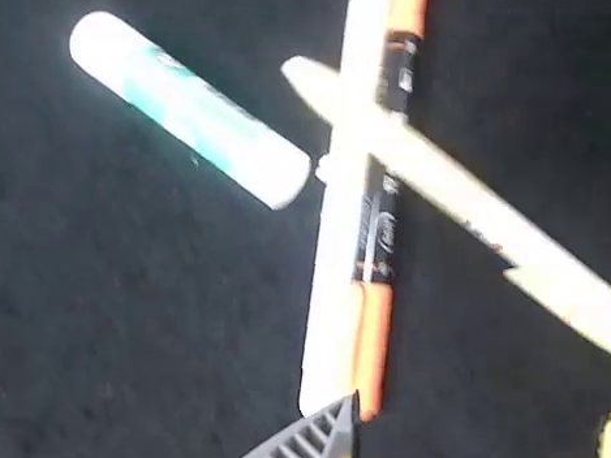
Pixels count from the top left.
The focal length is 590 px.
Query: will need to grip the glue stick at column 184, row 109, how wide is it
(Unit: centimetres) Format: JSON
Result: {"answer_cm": 2}
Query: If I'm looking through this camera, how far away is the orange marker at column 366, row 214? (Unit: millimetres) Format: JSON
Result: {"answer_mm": 188}
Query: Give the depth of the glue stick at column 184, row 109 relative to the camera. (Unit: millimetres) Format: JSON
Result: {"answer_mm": 189}
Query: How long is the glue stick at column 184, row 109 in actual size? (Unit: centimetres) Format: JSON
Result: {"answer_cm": 10}
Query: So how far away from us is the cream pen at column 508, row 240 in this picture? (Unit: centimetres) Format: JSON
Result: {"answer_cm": 18}
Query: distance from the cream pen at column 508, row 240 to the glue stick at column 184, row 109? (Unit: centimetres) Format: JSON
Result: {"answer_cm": 11}
